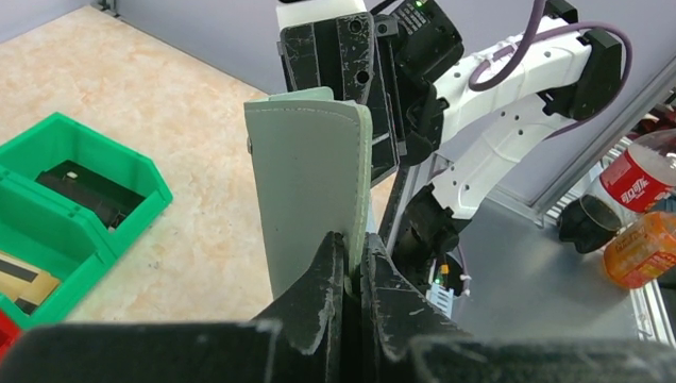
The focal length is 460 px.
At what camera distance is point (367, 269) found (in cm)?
11.0

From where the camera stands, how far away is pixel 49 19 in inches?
33.48

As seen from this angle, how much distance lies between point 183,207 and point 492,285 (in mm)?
524

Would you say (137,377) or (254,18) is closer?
(137,377)

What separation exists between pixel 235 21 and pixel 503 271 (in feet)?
2.334

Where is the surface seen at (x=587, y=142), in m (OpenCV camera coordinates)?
(0.484, -0.096, 0.868)

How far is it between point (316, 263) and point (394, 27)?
216 mm

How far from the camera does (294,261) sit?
174 millimetres

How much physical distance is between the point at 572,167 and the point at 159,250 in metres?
0.771

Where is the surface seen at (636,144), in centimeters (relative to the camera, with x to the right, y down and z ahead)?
(54.7, -8.6, 81.5)

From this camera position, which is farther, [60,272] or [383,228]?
[383,228]

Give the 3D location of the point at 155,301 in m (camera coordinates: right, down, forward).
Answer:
(-0.223, 0.135, 0.571)

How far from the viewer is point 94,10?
0.919 metres

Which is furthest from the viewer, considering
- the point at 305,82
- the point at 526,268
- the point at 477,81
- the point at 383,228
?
the point at 526,268

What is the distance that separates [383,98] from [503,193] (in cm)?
76.9

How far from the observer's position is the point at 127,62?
848mm

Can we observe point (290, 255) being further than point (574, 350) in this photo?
Yes

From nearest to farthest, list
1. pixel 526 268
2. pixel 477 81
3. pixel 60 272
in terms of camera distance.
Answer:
pixel 477 81 → pixel 60 272 → pixel 526 268

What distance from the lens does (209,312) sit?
58.6 cm

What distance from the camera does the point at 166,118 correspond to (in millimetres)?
786

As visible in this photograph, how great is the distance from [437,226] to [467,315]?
0.180 metres

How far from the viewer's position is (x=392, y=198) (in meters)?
0.849

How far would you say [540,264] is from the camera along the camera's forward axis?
34.26 inches
